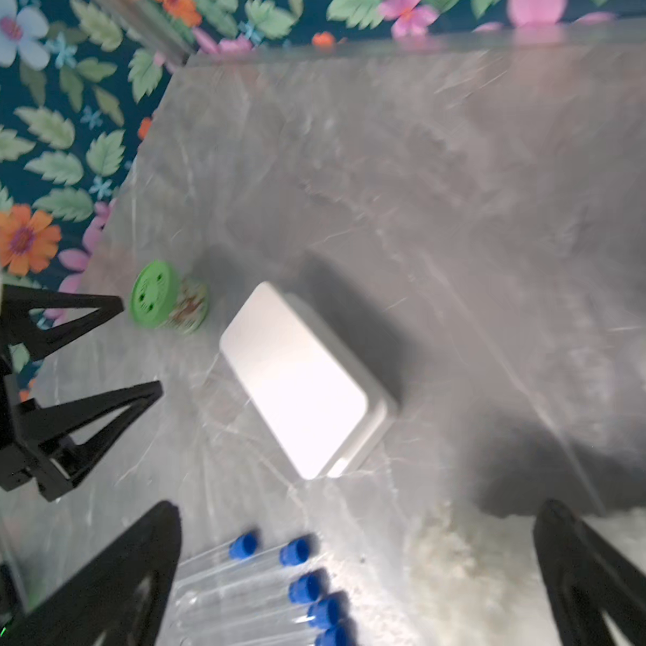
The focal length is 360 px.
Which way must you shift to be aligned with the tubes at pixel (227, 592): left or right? left
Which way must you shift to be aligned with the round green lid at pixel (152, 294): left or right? left
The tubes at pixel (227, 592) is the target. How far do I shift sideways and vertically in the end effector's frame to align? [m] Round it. left: 0.10 meters and down: 0.24 meters
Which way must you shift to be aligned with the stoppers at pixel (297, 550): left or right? left
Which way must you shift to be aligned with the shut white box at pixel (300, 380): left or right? left
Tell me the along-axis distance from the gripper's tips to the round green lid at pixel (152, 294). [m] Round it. 0.29 meters
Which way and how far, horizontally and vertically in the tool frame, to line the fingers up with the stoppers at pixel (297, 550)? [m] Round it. left: 0.04 meters and down: 0.18 meters
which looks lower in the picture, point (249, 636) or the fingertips point (249, 636)
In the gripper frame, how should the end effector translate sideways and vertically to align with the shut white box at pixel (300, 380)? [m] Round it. left: 0.03 meters and down: 0.06 meters
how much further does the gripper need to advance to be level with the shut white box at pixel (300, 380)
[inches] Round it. 6 inches
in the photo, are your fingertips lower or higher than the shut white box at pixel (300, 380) lower
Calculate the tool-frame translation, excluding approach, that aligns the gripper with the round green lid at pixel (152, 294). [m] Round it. left: 0.21 meters and down: 0.06 meters
